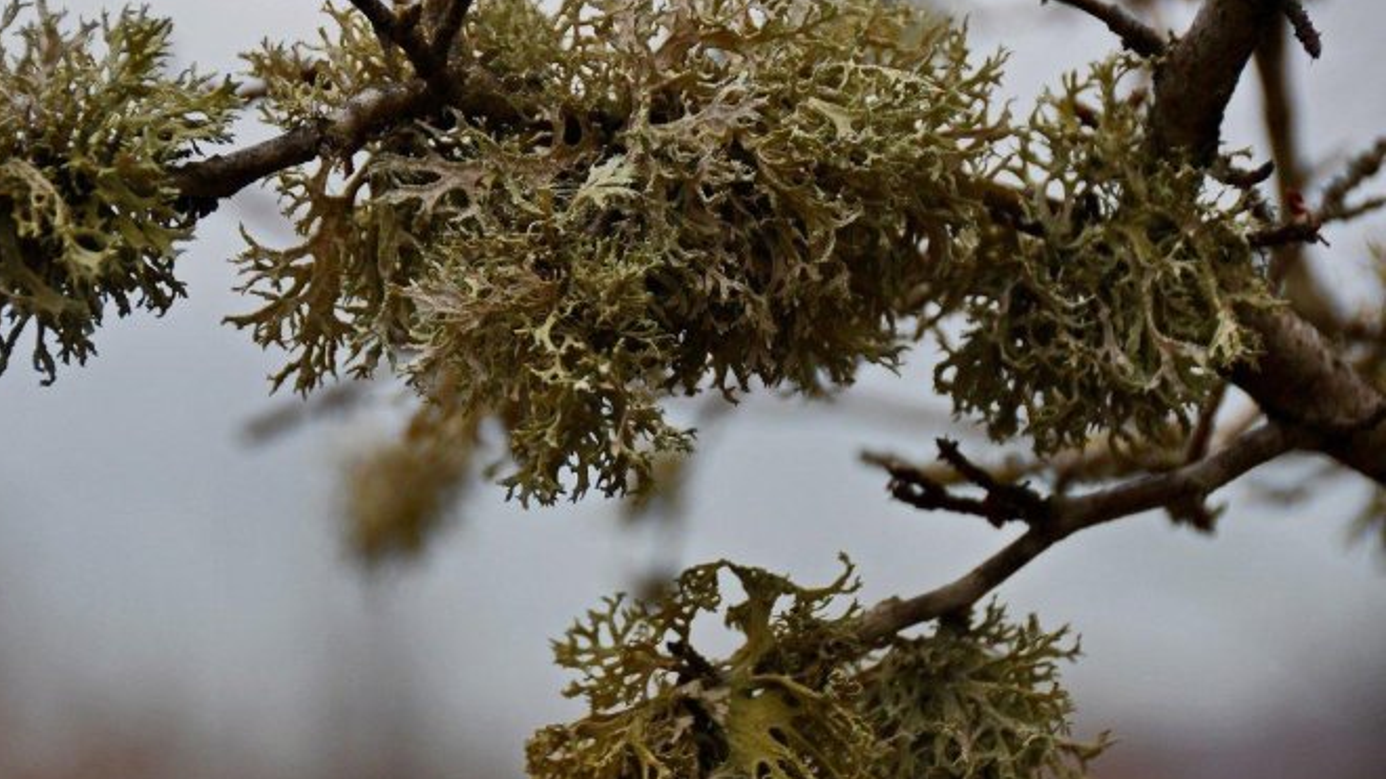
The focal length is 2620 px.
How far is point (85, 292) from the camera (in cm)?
33.9
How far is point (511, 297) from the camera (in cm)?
34.4
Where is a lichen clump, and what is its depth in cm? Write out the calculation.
Position in the image: (631, 200)
Endpoints: (253, 288), (996, 118)
Size in the image = √((996 - 253)² + (288 - 118)²) = 762 px
Physical size ≈ 10.5 cm
Distance = focal length · physical size / size in the image = 2620 · 10.5 / 762 = 36.1 cm
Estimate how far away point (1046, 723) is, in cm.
41.1
